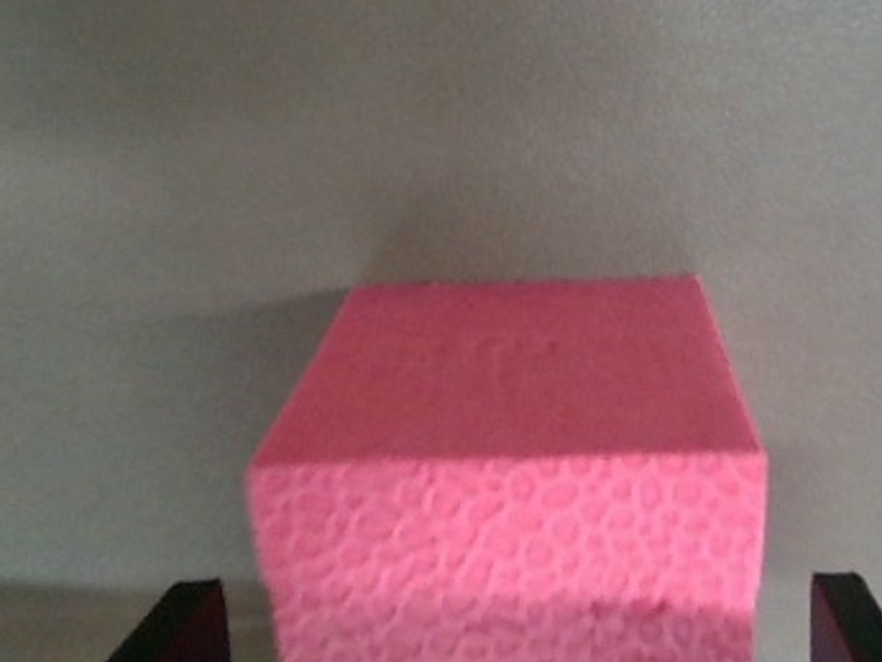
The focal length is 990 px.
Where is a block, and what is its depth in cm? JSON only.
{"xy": [510, 479], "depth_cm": 11.0}
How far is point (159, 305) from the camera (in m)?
0.165
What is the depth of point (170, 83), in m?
0.154
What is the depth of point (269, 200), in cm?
15.9
